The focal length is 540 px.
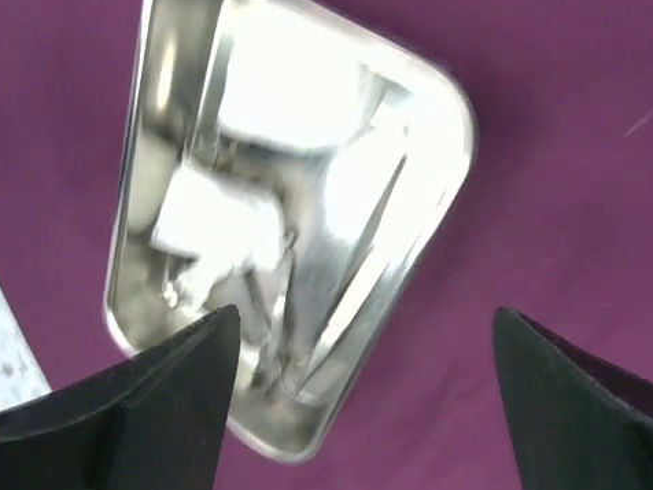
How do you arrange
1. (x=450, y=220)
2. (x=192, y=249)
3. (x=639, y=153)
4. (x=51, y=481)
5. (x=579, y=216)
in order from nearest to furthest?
(x=51, y=481) < (x=639, y=153) < (x=579, y=216) < (x=450, y=220) < (x=192, y=249)

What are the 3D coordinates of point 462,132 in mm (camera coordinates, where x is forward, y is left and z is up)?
(233, -60, 49)

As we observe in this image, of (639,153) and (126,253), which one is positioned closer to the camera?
(639,153)

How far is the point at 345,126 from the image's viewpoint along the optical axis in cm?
26.1

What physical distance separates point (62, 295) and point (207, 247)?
0.171m

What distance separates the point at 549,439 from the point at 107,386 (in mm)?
82

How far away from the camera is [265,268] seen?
0.318 metres

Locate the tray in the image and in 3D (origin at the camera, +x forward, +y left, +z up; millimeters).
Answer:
[450, 125], at (235, -55, 53)

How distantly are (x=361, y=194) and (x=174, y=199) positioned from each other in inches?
4.83

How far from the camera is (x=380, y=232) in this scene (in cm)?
27.2

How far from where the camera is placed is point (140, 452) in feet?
0.291

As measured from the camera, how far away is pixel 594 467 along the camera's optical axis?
0.080 meters

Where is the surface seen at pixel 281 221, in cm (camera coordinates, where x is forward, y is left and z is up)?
(30.1, 2.4, 1.3)

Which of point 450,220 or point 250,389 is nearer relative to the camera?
point 450,220

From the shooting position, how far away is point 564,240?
231mm

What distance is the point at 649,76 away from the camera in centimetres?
19.3

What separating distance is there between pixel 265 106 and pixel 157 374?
0.203 metres

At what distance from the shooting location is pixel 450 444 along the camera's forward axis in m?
0.305
